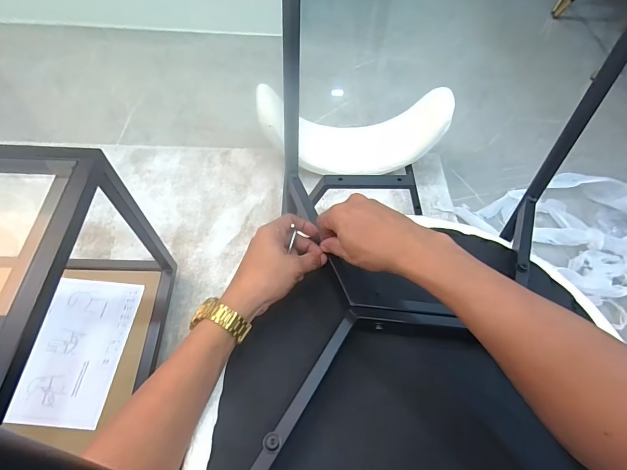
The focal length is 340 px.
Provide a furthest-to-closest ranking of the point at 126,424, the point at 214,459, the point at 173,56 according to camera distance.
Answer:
the point at 173,56, the point at 214,459, the point at 126,424

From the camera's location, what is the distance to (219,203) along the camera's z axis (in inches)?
39.82

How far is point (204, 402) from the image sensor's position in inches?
12.87

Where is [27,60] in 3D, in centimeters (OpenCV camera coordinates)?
(-113.6, -69.1, 136.5)

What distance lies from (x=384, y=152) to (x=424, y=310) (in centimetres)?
74.2

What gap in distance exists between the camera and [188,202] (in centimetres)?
101.0

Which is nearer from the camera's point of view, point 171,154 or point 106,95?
point 171,154

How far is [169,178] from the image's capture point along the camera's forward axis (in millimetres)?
1052

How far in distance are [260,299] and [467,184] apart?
0.966m

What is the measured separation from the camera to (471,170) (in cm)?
114.4

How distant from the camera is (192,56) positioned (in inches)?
53.15

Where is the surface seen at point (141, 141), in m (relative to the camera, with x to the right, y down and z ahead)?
(-0.571, -0.309, 1.142)

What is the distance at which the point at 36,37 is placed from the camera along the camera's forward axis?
139.0 cm

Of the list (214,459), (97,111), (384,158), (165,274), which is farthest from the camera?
(97,111)

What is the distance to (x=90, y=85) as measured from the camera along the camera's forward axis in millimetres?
1275

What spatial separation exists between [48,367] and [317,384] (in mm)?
672

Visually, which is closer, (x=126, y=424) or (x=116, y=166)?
(x=126, y=424)

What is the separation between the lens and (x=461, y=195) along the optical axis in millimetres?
1082

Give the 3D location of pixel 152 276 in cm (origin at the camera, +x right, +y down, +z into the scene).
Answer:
(-38.4, 9.8, 81.9)

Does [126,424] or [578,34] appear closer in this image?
[126,424]

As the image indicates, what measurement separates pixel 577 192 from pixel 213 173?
1152mm

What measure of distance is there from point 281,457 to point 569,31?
2.225 metres

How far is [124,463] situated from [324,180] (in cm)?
59.1
